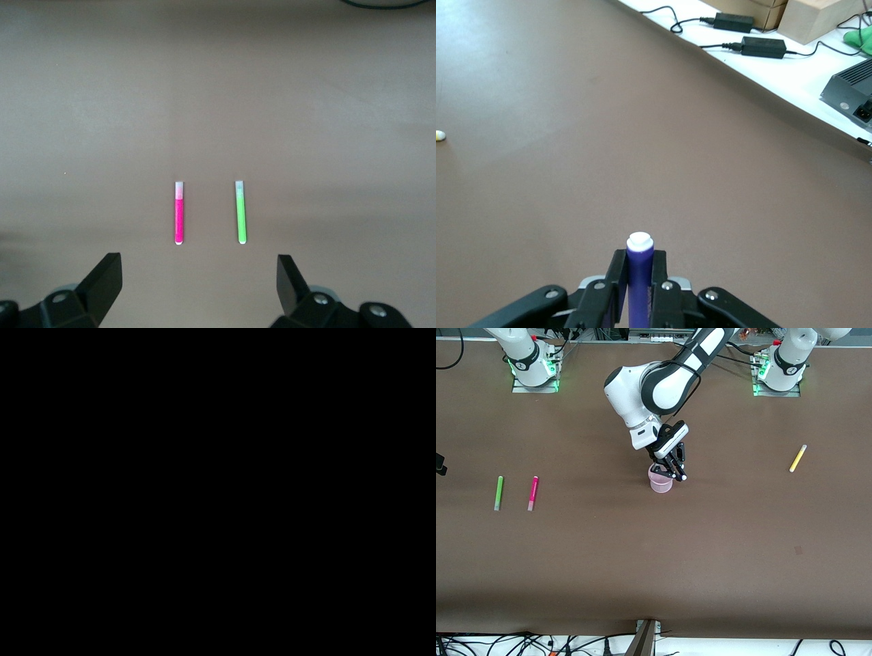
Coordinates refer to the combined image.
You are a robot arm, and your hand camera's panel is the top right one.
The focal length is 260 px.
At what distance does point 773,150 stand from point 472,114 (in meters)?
0.56

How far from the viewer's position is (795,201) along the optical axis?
39.6cm

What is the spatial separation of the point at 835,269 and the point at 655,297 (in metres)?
0.33

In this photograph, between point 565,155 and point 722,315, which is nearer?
point 722,315

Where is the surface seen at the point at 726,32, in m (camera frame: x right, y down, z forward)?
(0.197, -0.374, 0.732)

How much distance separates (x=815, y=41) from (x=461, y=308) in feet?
3.05

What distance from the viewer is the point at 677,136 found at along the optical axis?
473 millimetres

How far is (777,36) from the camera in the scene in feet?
2.40

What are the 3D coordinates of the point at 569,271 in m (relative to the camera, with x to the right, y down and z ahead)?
(-0.107, 0.130, 0.327)

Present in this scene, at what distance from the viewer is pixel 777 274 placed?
0.33 metres

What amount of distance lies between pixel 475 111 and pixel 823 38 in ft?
2.88

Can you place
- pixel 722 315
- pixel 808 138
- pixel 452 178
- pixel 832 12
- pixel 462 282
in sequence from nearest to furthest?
pixel 722 315 < pixel 462 282 < pixel 452 178 < pixel 808 138 < pixel 832 12

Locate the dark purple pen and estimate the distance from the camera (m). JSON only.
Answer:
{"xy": [639, 274], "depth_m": 0.148}

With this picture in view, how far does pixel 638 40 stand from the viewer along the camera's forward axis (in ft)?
2.21

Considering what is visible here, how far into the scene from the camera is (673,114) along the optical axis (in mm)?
509

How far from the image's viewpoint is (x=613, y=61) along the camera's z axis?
0.61 metres

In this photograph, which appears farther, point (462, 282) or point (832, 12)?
point (832, 12)

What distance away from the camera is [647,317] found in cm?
15.4
